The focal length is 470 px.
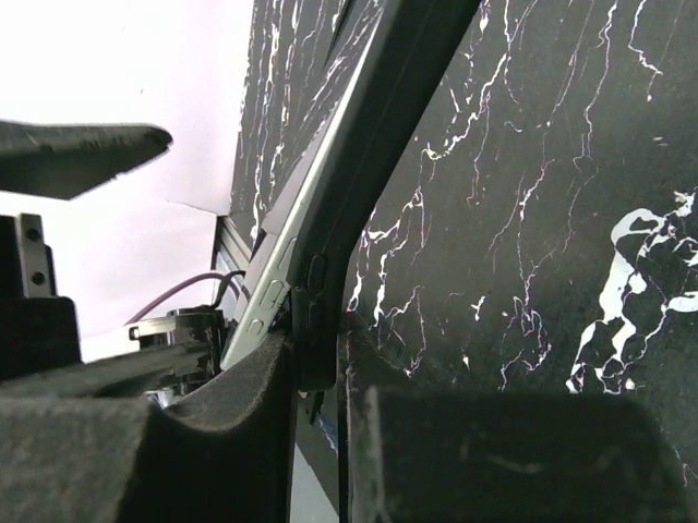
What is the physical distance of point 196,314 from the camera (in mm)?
445

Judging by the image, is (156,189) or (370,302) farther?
(156,189)

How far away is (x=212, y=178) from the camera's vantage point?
0.70 meters

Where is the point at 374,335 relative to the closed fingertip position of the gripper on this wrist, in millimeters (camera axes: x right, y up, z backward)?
(29, -38, -222)

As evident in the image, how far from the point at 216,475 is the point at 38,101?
2.187 ft

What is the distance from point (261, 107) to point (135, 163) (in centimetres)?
43.1

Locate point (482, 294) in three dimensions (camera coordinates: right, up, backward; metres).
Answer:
(0.077, -0.019, -0.273)

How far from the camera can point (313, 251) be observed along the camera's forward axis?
4.02 inches

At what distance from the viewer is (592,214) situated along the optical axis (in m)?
0.21

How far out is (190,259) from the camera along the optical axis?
2.432 ft

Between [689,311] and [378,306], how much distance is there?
8.47 inches

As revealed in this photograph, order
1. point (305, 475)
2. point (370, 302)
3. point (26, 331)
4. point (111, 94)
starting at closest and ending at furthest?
point (26, 331)
point (370, 302)
point (305, 475)
point (111, 94)

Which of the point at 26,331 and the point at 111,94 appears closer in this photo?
the point at 26,331

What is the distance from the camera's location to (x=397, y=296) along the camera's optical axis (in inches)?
13.59

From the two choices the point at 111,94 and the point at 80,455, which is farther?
the point at 111,94

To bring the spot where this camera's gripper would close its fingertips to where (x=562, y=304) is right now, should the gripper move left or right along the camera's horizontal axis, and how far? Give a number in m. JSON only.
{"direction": "right", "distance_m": 0.113}

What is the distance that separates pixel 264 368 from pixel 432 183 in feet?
0.79

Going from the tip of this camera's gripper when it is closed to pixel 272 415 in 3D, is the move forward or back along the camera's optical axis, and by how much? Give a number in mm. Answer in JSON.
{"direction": "back", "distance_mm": 68}

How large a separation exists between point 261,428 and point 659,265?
18.4 centimetres

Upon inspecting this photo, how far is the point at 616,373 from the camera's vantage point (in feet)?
0.67

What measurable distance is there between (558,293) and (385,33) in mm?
188

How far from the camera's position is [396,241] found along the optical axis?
1.131ft

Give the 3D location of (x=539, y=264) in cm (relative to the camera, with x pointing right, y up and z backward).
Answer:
(9.7, -0.1, -24.0)

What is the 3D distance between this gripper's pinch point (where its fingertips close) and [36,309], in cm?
12.4

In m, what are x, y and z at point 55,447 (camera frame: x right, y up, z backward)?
(-0.020, -0.013, -0.031)

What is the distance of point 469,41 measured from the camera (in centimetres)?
28.0

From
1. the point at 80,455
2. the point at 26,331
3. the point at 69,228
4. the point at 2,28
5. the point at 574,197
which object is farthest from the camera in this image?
the point at 69,228
